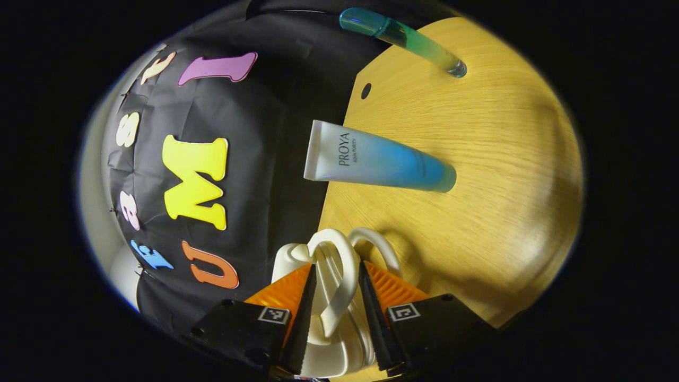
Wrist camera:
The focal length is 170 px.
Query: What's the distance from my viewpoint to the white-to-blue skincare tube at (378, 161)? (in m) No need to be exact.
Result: The estimated depth of the white-to-blue skincare tube at (378, 161) from the camera is 0.10 metres.
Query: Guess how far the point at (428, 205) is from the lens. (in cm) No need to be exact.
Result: The depth of the point at (428, 205) is 17 centimetres.
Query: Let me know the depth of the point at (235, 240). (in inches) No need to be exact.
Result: From where the picture was taken, the point at (235, 240) is about 20 inches away.
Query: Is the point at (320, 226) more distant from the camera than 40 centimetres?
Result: yes
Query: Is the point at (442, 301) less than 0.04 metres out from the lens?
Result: no
